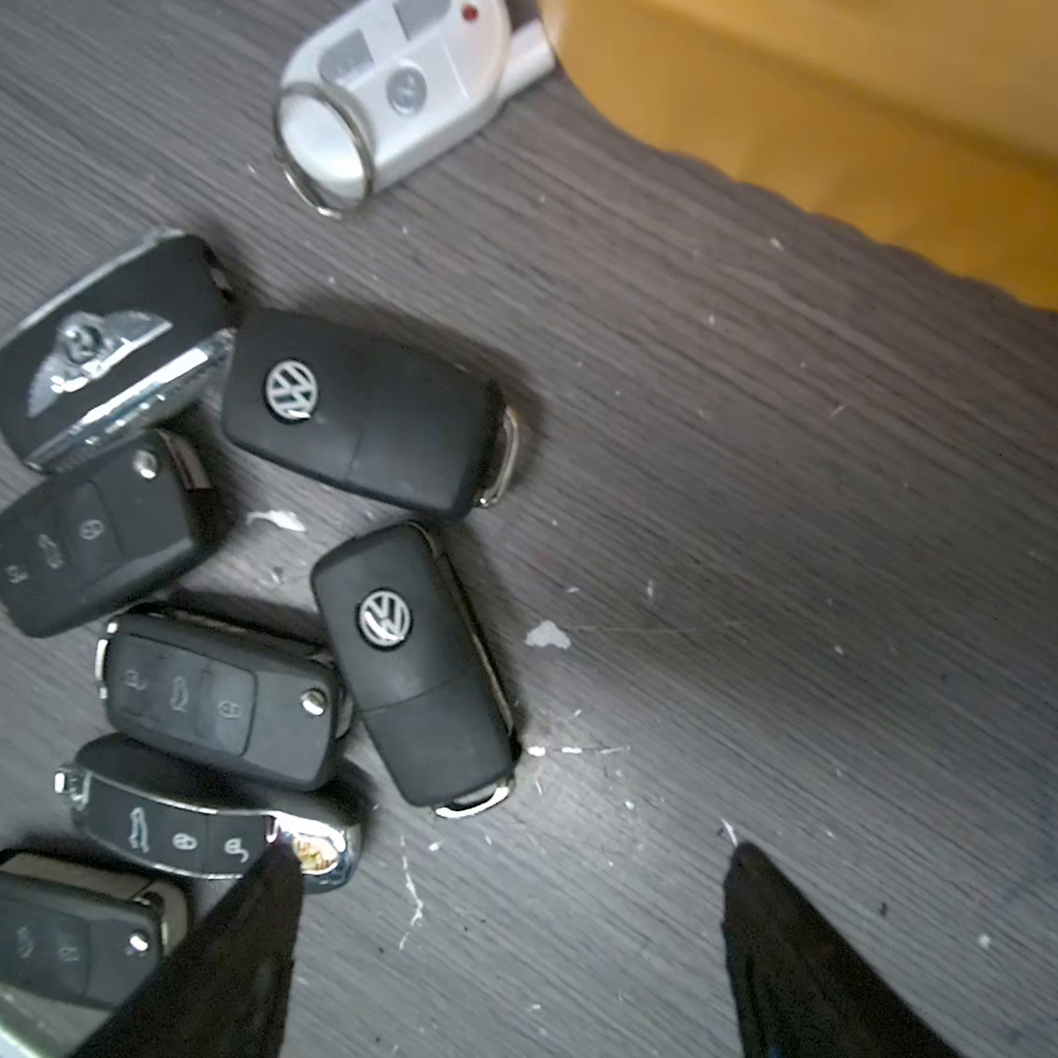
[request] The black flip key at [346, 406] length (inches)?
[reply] 2.6 inches
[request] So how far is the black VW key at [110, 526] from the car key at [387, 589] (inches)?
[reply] 2.8 inches
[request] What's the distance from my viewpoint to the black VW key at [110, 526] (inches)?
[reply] 5.6 inches
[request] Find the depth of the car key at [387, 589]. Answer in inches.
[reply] 5.2 inches
